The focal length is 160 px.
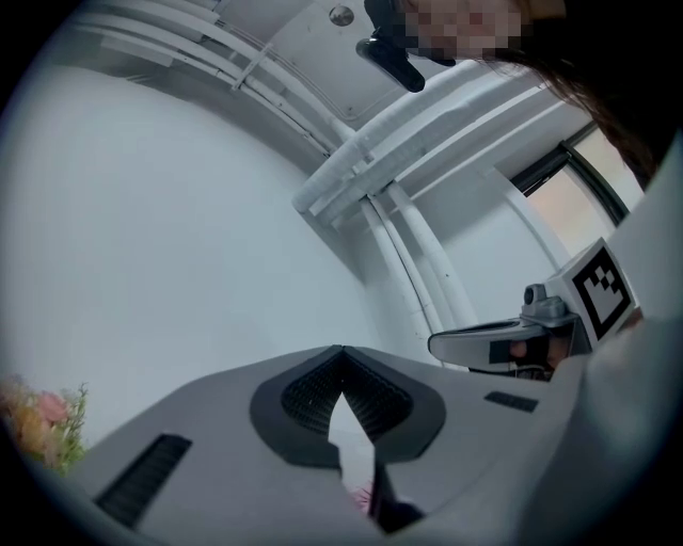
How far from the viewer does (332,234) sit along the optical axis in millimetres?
1123

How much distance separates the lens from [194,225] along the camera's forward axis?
39.7 cm

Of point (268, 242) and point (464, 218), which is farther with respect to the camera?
point (464, 218)

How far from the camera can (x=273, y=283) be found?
1.817 ft

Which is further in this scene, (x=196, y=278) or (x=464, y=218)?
(x=464, y=218)

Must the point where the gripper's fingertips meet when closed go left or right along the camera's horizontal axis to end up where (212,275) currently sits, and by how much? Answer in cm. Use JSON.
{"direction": "left", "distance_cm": 37.9}

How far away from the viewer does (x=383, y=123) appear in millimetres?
591

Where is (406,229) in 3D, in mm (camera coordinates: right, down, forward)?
(424, -269, 1006)

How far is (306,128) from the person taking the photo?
1046mm

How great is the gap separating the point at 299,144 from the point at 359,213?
111.0cm

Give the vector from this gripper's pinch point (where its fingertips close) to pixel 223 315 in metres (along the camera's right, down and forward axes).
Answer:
(-0.327, 0.068, 0.258)

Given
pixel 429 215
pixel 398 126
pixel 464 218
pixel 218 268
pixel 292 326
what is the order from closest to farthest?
1. pixel 218 268
2. pixel 292 326
3. pixel 398 126
4. pixel 464 218
5. pixel 429 215

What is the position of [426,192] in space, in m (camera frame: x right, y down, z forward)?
(0.578, -0.535, 0.967)

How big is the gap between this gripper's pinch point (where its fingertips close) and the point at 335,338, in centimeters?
59.5

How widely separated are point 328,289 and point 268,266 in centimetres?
31.5

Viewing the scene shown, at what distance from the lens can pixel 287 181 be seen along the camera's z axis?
0.999 meters

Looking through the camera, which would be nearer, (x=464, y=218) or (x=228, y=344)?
(x=228, y=344)

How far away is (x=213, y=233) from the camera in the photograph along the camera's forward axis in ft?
1.460

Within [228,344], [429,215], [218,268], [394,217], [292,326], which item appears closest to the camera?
[228,344]

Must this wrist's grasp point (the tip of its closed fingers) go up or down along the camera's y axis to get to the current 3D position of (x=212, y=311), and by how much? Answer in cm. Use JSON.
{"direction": "down", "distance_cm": 5.6}

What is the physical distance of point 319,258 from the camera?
33.75 inches

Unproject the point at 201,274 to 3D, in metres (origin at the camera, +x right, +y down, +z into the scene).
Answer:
(-0.392, 0.012, 0.364)

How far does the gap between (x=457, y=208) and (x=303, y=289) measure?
98.3 cm

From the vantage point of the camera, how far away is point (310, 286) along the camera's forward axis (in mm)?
694

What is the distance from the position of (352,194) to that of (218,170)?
0.729 m

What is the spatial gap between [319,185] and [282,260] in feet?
1.596

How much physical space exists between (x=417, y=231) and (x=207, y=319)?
2.857 feet
